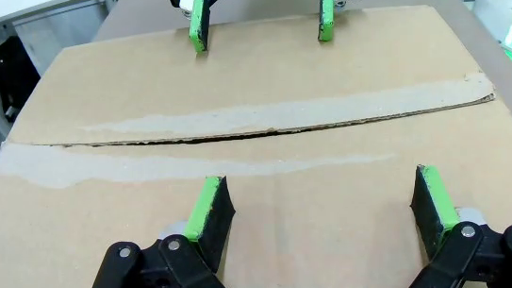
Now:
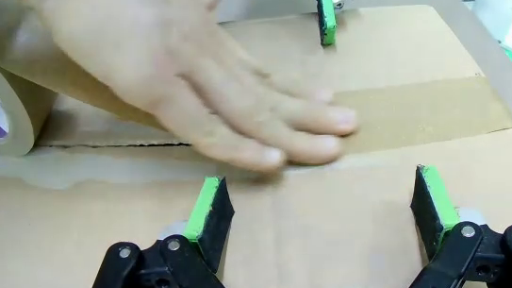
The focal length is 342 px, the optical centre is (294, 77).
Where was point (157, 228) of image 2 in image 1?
[158, 228]
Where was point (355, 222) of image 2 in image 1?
[358, 221]
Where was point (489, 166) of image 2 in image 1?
[490, 166]
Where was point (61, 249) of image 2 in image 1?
[64, 250]
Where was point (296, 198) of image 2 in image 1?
[298, 198]
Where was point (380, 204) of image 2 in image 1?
[382, 203]
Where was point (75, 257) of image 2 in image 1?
[78, 257]
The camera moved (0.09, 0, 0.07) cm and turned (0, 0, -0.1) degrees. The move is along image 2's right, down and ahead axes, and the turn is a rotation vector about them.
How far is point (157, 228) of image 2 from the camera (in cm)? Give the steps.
In image 1: (158, 228)
Lens distortion: too large to triangulate
Estimated depth ~ 13.7 cm
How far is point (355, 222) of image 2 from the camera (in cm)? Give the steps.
In image 1: (358, 221)
Lens distortion: too large to triangulate
Estimated depth ~ 13.5 cm
